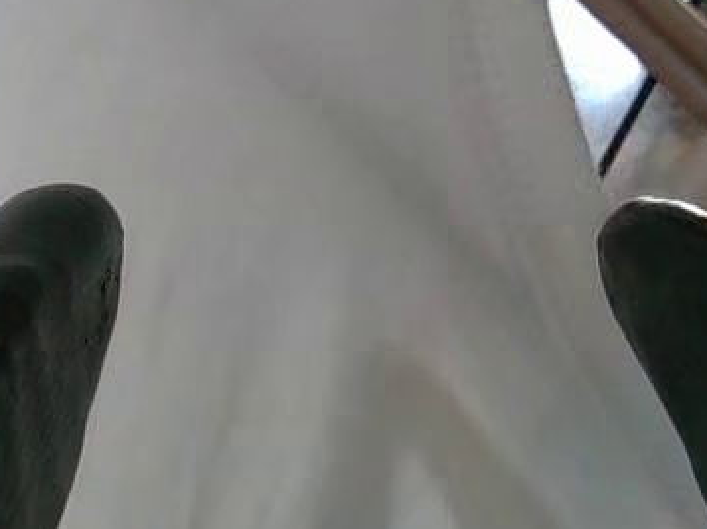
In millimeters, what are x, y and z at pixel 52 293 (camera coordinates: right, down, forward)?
(-28, 3, 75)

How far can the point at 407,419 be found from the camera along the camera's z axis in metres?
0.180

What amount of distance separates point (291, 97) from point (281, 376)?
0.209 feet

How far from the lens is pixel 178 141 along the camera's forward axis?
0.172 metres

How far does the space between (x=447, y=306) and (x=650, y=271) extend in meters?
0.077

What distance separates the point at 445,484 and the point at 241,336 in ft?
0.181

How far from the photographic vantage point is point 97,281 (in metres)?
0.084

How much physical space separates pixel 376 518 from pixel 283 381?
0.123 feet

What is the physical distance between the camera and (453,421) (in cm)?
17.7

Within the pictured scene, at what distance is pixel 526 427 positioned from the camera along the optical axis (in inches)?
6.79

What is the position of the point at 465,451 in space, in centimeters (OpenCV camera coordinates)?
(2.4, 3.9, 17.7)

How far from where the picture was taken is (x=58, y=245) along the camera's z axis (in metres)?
0.080

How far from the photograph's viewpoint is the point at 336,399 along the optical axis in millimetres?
182

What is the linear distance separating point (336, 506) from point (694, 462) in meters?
0.113

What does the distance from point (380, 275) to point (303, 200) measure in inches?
0.89

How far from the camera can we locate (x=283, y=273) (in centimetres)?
17.7

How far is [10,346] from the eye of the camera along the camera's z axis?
0.220 ft

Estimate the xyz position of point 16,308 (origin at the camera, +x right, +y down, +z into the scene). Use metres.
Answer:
(-0.030, 0.004, 0.070)
